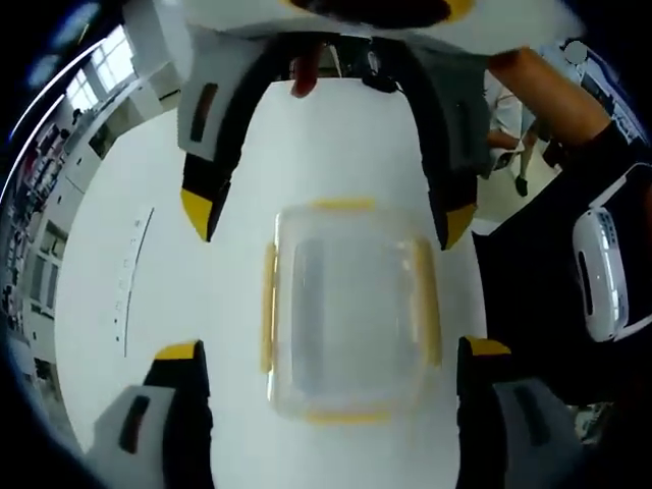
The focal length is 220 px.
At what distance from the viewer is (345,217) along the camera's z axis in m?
0.29

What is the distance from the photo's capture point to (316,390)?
0.677ft

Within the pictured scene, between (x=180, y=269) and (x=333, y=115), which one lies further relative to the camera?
(x=333, y=115)

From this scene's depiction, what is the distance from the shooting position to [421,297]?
0.25m

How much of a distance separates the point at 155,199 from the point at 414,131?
21.76 inches

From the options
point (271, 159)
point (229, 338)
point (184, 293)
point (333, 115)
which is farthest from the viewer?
point (333, 115)

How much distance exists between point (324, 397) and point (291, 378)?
4.5cm

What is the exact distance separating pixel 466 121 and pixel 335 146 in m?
0.31

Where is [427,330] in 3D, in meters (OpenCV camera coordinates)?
(0.118, 0.107, 0.231)

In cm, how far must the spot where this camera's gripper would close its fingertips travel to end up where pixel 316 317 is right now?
12.5

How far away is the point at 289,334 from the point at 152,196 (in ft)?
1.32

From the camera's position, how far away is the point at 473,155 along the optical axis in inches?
3.27

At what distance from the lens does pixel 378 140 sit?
1.185 ft

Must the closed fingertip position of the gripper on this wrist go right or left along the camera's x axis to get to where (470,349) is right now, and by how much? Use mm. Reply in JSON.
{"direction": "right", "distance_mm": 71}

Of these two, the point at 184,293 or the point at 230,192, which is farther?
the point at 230,192

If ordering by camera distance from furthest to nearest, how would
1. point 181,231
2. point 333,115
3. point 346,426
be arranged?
1. point 333,115
2. point 181,231
3. point 346,426

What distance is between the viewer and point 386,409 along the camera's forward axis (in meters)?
0.19

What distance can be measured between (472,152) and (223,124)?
0.12 metres

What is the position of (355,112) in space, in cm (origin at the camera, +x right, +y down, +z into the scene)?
(5.0, -28.2, 40.1)

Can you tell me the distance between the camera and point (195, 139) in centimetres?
7.6

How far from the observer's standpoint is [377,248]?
0.907 feet

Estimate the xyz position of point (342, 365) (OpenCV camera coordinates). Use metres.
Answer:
(0.013, 0.139, 0.219)

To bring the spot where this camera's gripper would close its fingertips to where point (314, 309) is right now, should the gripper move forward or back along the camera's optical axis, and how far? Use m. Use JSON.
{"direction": "forward", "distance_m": 0.122}

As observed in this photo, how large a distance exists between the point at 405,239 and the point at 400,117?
298 mm

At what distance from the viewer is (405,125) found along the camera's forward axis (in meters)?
0.38

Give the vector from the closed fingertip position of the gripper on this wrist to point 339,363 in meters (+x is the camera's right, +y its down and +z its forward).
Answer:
(0.012, 0.087, 0.096)

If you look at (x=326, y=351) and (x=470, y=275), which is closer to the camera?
(x=326, y=351)
